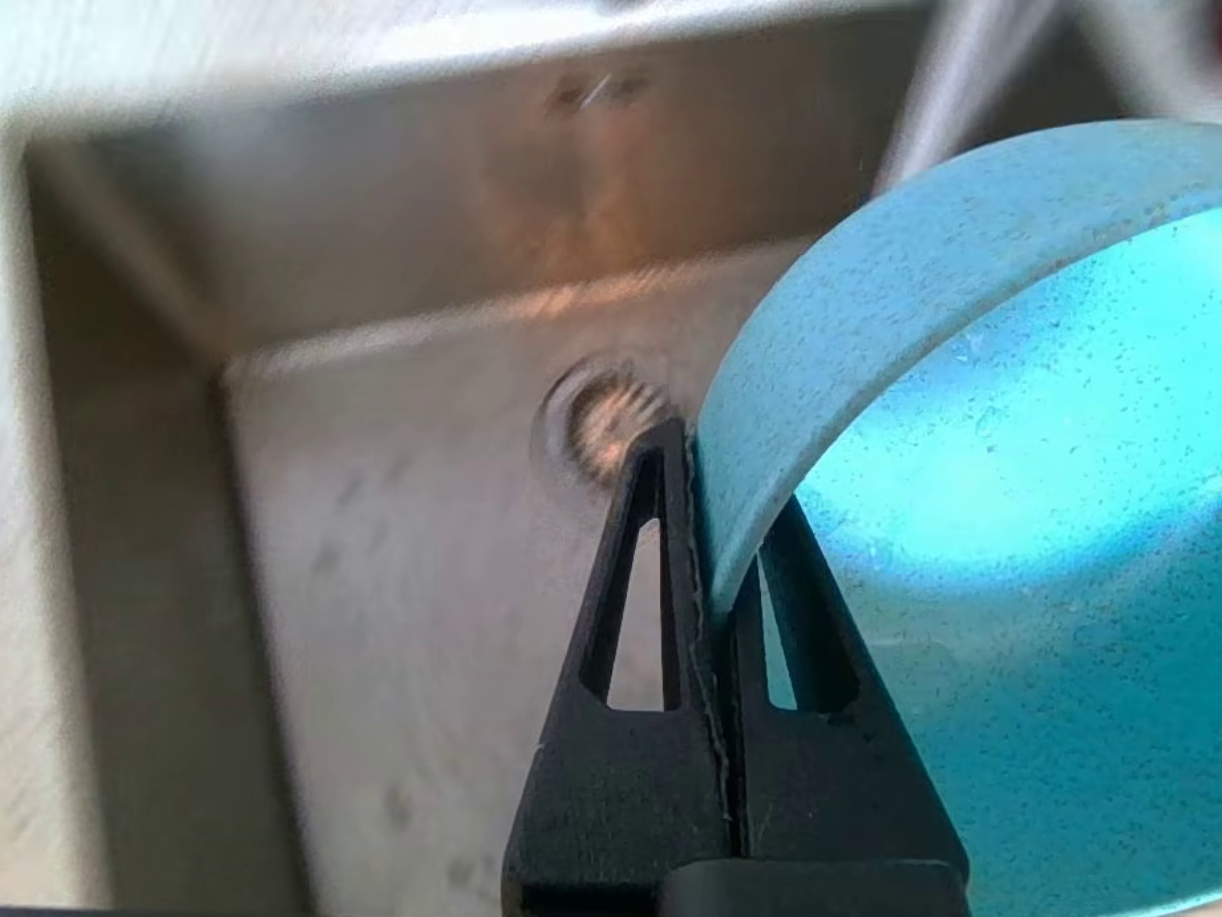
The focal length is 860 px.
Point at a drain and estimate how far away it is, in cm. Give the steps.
Position in the image: (603, 407)
Endpoints: (560, 459), (636, 373)
Span in the image = √((636 − 560)² + (459 − 373)²) = 115 px
Physical span ≈ 7.5 cm
Distance from the camera = focal length × physical span / span in the image = 860 × 7.5 / 115 = 56.1 cm
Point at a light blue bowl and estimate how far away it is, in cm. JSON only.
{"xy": [1088, 380], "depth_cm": 14.2}
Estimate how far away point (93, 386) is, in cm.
34.1
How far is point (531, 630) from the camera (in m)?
0.51
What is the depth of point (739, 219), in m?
0.54
